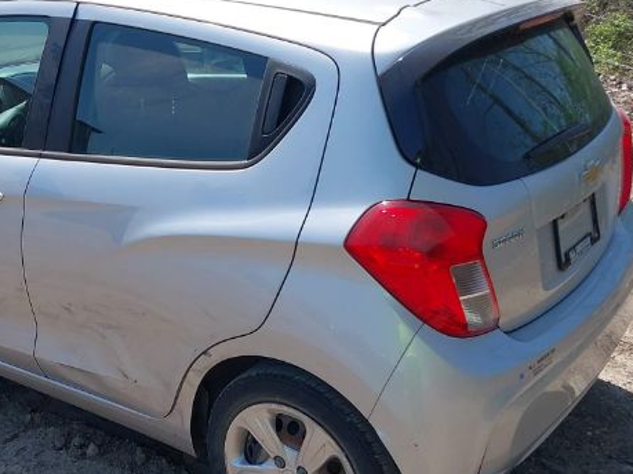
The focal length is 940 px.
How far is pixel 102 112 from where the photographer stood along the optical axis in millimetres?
3164

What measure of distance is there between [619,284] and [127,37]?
1867mm

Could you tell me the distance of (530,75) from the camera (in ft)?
10.1

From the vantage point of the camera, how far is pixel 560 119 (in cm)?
312

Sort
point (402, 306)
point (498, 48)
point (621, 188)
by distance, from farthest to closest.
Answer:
point (621, 188), point (498, 48), point (402, 306)

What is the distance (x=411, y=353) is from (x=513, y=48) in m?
1.13

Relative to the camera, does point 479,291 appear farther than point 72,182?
No

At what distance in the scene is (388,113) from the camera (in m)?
2.62

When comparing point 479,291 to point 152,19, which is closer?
point 479,291

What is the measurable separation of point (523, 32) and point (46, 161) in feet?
5.47

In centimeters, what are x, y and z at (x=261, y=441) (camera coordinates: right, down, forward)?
(-17, 64, 293)

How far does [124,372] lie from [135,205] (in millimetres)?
598

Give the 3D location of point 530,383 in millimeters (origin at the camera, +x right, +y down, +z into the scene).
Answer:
(603, 417, 2703)

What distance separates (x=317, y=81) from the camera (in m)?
2.72

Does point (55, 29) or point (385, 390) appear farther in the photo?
point (55, 29)

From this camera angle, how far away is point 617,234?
349 cm

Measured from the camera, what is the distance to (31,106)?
331 centimetres

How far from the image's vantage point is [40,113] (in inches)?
129

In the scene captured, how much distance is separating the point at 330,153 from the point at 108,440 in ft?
5.71

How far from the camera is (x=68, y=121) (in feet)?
10.5

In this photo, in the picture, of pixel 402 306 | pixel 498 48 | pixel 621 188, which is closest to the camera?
pixel 402 306

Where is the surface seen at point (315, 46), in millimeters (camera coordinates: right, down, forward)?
(-6, -560, 2765)

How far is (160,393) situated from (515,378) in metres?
1.16
